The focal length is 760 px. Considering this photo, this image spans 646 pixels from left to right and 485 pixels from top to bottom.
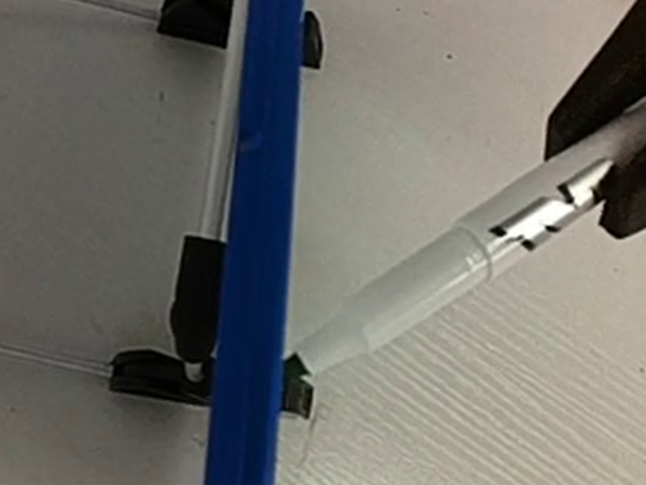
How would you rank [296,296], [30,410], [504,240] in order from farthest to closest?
[296,296], [30,410], [504,240]

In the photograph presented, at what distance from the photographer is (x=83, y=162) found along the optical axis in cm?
29.3

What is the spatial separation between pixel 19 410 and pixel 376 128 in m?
0.196

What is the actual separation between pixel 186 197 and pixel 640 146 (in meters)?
0.215

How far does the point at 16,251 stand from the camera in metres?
0.272

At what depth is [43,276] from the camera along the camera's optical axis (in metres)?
0.273

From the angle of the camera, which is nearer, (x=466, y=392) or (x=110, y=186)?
(x=110, y=186)

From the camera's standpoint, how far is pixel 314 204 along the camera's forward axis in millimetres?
321

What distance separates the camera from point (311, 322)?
0.997 ft

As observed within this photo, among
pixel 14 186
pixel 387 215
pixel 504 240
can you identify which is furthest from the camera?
pixel 387 215

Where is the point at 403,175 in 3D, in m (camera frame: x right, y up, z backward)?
(0.036, 0.030, -0.341)

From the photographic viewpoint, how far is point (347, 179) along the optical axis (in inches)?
13.01

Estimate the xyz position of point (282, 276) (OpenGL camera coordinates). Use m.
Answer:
(-0.003, -0.003, -0.065)

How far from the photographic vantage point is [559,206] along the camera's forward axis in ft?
0.369

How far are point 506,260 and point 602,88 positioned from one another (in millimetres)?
34

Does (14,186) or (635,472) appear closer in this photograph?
(14,186)

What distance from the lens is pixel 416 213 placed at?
337mm

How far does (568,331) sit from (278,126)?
12.09 inches

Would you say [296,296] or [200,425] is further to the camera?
[296,296]

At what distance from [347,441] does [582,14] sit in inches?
11.31

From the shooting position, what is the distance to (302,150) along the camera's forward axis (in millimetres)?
328

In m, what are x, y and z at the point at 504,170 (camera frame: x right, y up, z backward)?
(0.088, 0.034, -0.362)

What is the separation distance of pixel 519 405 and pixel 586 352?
0.158 ft
